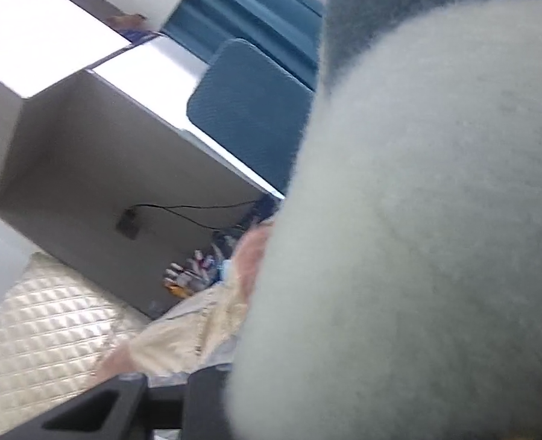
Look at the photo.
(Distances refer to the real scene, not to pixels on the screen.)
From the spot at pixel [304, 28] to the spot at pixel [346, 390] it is 2.11 m.
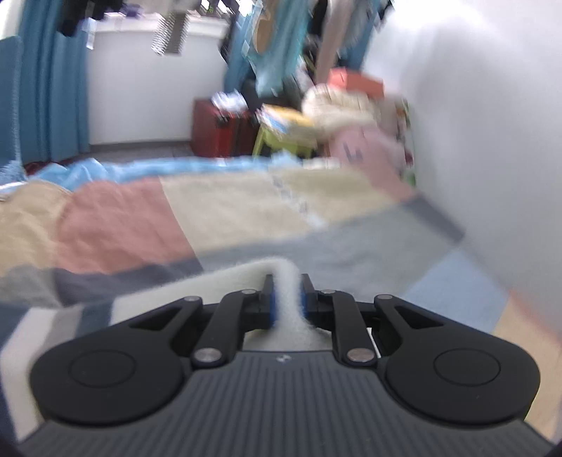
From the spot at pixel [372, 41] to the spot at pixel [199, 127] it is 1.41 m.
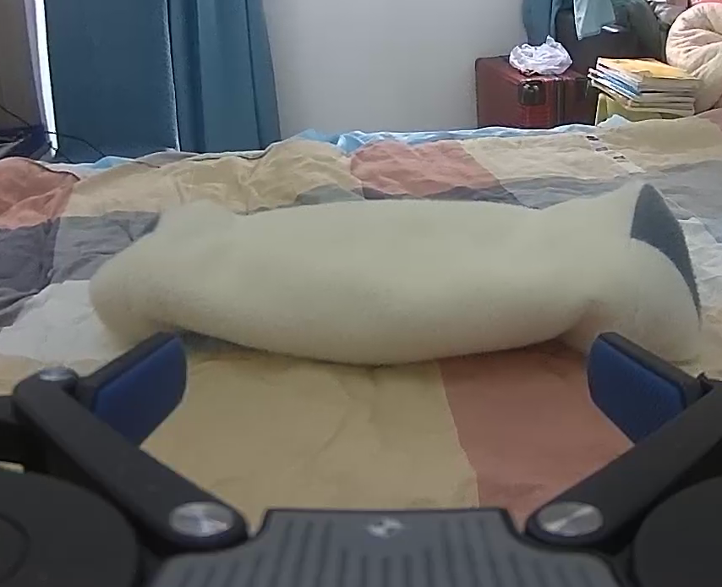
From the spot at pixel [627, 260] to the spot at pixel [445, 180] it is 0.38 m.
